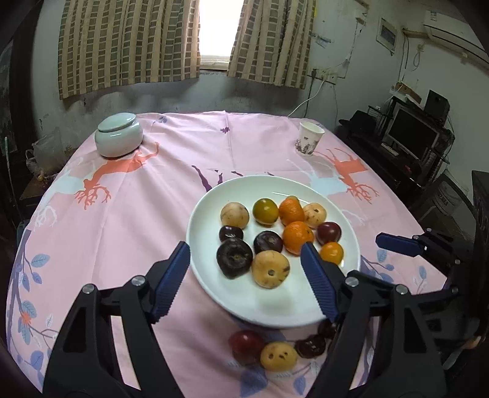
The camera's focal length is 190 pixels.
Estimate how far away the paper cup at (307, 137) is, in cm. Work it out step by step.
Real span ≈ 5.7 cm
Edges: (298, 133), (318, 143)
Span in pixels = √((318 - 298)² + (143 - 133)²) = 22 px
Depth = focal length × real span / span in pixels = 190 × 5.7 / 22 = 49.2 cm
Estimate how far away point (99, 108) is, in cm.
81.7
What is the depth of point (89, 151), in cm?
38.1
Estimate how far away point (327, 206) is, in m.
0.32
